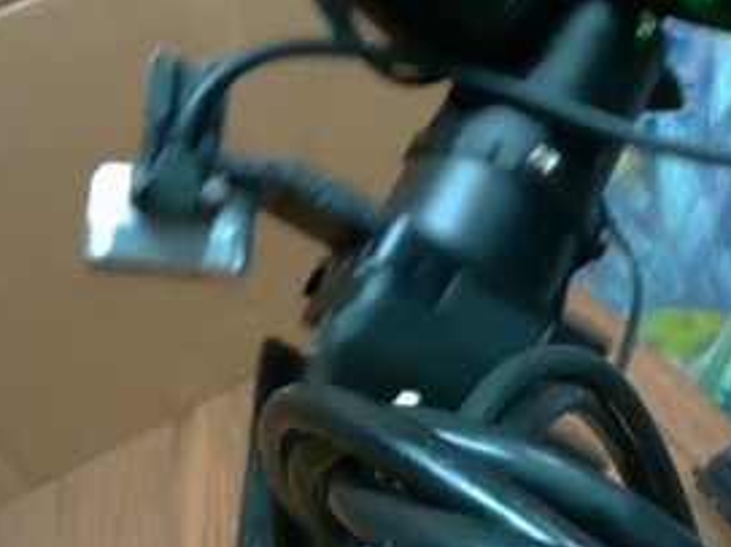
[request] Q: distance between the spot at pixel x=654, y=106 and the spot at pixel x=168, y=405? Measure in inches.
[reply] 29.2
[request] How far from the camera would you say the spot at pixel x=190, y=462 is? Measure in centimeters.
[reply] 86.6
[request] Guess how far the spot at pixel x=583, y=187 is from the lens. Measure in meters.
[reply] 0.241
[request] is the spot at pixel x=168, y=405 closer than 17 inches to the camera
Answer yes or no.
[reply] No
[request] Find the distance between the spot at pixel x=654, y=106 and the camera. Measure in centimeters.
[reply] 27.2
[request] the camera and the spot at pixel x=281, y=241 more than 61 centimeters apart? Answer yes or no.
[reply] Yes
